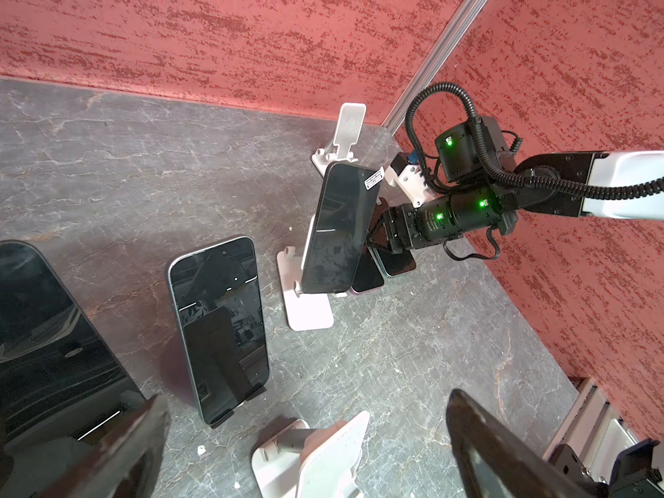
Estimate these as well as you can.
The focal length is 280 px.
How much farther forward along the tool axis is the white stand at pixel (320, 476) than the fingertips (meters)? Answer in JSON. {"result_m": 0.044}
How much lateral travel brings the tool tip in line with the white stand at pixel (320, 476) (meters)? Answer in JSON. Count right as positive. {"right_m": 0.009}
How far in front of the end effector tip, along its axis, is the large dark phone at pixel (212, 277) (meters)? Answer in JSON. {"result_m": 0.117}
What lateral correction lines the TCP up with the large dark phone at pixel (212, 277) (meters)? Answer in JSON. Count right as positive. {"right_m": -0.072}
